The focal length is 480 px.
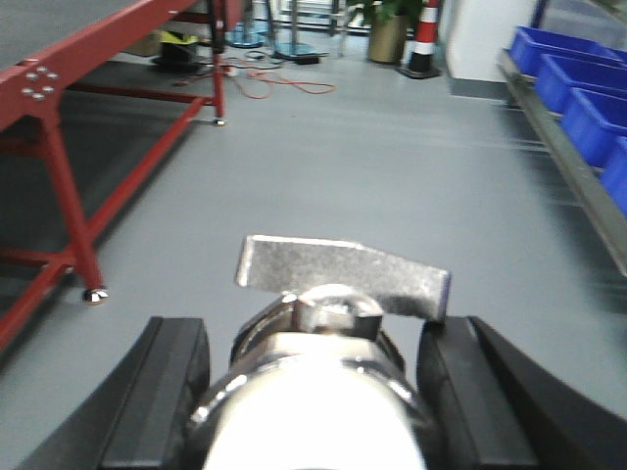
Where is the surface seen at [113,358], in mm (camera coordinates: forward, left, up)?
(1389, 566, -395)

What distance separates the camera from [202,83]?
2924 millimetres

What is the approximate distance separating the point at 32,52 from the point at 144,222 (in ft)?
2.595

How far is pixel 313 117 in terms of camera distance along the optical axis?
264.0cm

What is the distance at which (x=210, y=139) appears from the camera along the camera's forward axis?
2423mm

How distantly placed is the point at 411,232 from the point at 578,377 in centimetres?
73.6

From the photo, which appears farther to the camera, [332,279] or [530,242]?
[530,242]

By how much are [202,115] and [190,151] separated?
38.6cm

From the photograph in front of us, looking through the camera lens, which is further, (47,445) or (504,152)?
(504,152)

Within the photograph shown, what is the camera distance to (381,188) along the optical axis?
2.130 meters

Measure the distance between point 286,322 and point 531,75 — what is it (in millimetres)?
2550

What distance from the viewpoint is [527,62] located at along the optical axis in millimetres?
2330

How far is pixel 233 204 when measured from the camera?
2.001 m

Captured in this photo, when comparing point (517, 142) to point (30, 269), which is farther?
point (517, 142)

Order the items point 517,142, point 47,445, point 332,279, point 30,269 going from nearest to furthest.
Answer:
point 47,445, point 332,279, point 30,269, point 517,142

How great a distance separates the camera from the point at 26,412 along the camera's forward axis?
126.4cm

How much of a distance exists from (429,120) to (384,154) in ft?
1.506

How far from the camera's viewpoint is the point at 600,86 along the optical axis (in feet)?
6.424

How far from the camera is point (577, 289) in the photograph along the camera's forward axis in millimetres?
1685

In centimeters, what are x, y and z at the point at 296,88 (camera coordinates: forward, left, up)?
(295.1, 10.5, 79.1)

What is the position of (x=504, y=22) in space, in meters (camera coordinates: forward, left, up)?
(2.656, -1.025, 1.066)

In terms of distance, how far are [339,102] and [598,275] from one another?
5.321 ft

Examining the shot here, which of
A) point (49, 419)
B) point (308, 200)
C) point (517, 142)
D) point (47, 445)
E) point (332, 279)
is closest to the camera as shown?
point (47, 445)
